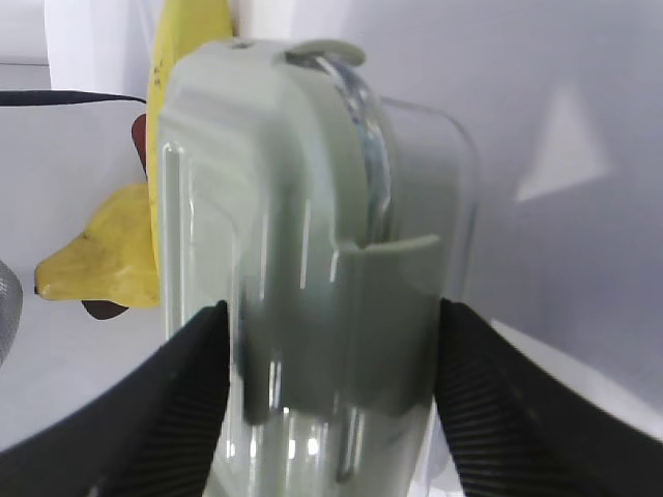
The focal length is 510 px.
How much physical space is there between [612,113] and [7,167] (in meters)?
0.319

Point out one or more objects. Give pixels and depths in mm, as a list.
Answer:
- banana (115, 249): 269 mm
- box (299, 206): 92 mm

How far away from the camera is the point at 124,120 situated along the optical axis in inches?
13.26

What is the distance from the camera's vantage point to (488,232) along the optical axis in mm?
127

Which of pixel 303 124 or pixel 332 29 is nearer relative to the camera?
pixel 303 124

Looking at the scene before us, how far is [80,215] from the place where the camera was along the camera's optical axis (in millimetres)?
312

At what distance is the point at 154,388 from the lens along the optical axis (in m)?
0.081

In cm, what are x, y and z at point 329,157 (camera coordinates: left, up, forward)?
(0.1, 1.2, 8.8)

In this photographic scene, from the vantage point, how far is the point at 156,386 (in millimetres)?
82

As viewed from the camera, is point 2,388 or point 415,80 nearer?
point 415,80

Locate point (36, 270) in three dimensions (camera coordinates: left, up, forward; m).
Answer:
(0.156, -0.022, 0.270)

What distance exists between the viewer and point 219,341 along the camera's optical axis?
10.9cm

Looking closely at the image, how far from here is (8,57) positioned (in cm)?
107.0

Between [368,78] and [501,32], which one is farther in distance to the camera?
[368,78]

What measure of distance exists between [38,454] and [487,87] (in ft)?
0.370

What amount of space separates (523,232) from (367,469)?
63mm

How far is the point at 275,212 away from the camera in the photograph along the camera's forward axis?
0.093 meters

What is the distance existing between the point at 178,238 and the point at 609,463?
116 millimetres
